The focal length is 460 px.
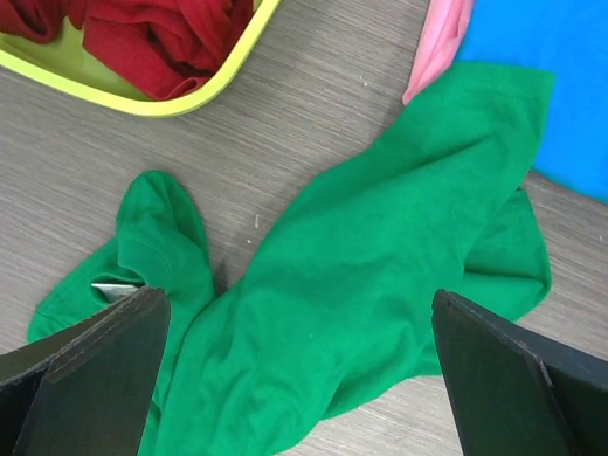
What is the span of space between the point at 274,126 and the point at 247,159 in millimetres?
35

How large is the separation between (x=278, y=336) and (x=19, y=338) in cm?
21.0

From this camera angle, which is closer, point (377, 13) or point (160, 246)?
point (160, 246)

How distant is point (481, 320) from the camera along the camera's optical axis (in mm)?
110

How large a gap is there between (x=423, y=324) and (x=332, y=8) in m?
0.27

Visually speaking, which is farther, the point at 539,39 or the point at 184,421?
the point at 539,39

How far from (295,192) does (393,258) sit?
9.8 cm

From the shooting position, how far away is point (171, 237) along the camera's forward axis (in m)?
0.32

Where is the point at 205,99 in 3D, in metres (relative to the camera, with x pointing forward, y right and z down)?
(0.295, -0.063, -0.081)

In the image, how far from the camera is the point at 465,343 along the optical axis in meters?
0.12

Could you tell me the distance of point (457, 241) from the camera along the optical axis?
336 millimetres

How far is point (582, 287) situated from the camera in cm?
38.4

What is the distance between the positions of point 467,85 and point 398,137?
5.9 centimetres

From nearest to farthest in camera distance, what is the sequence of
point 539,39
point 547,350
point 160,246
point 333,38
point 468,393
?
point 547,350 → point 468,393 → point 160,246 → point 539,39 → point 333,38

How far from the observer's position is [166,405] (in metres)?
0.32

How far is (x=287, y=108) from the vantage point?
0.38 meters

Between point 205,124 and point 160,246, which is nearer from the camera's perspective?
point 160,246

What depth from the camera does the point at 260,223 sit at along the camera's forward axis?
0.37 metres

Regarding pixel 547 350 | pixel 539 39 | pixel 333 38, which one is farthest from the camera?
pixel 333 38

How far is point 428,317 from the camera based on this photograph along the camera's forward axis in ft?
1.09

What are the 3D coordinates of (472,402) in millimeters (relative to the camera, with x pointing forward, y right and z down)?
(113, 42, 44)

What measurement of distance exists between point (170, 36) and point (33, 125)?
0.14 m

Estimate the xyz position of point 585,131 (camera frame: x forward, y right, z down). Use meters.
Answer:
(0.339, 0.210, -0.072)
